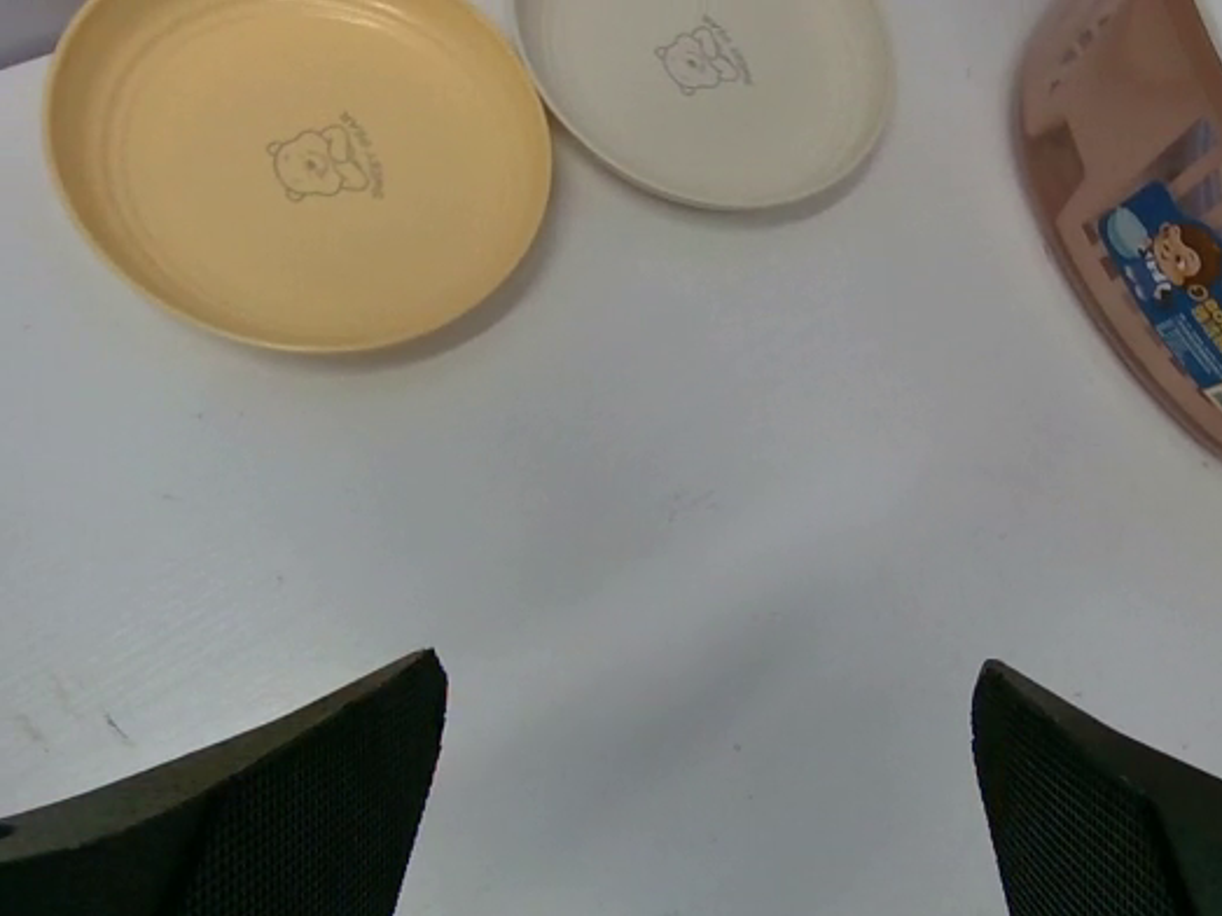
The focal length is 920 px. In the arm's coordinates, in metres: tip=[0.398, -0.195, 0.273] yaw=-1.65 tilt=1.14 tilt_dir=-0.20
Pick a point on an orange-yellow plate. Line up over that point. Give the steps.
Orange-yellow plate: at (314, 171)
Spot straight below the gripper: (568, 741)
Error right in the image ≈ -0.129 m
Error up in the image ≈ 0.244 m
Image right, in the arm's axes = (cos(yaw), sin(yaw)) = (cos(-1.65), sin(-1.65)) = (-0.079, -0.997)
Image up, in the arm's axes = (-sin(yaw), cos(yaw)) = (0.997, -0.079)
Move = error right × image right + error up × image up = -0.129 × (-0.079, -0.997) + 0.244 × (0.997, -0.079) = (0.253, 0.109) m
New position = tip + move = (0.398, -0.195) + (0.253, 0.109) = (0.651, -0.086) m
Distance to move = √(0.253² + 0.109²) = 0.275 m
Lined up already (within 0.02 m)? 0.275 ≥ 0.02, so no
